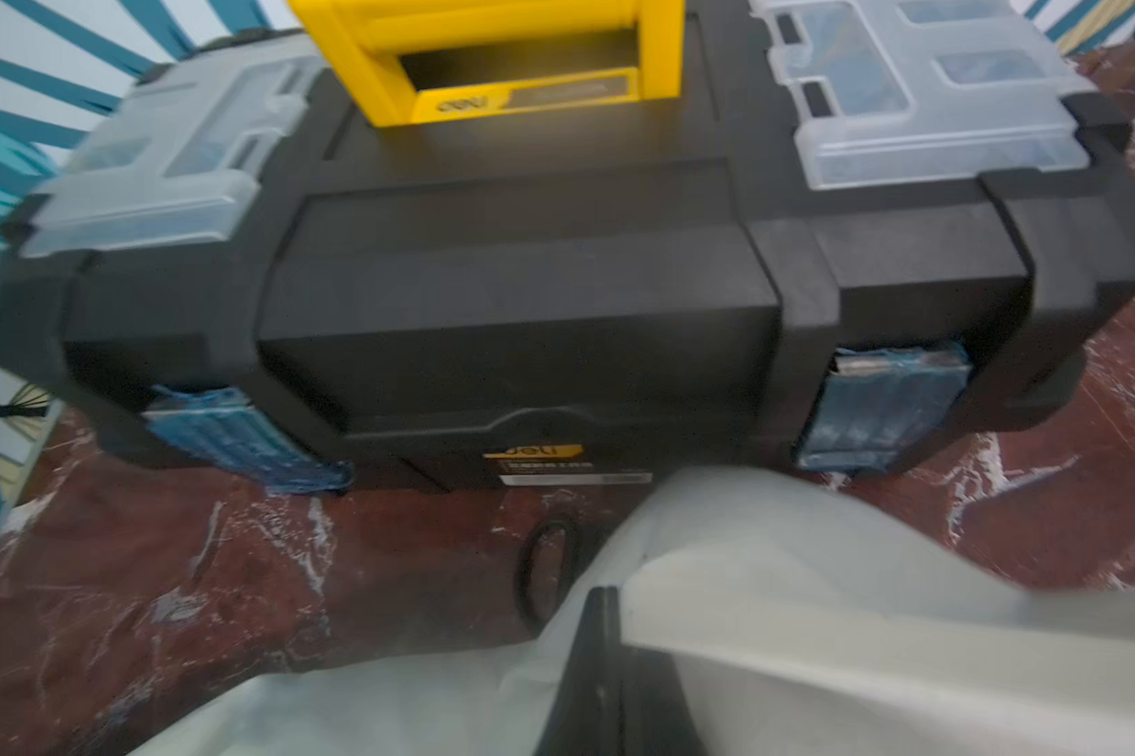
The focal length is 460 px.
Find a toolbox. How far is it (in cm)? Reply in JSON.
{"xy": [805, 264], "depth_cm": 13.4}
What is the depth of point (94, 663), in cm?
25.9
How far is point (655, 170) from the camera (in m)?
0.153
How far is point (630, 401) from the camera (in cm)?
17.7
